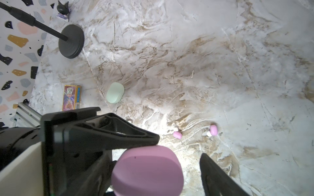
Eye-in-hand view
Of the mint charging case located at column 115, row 92 and the lilac-pink earbuds located at column 177, row 135, the one the claw is nearest to is the lilac-pink earbuds.
The distance from the fingertips to the pink charging case located at column 147, row 170 is 1 centimeter.
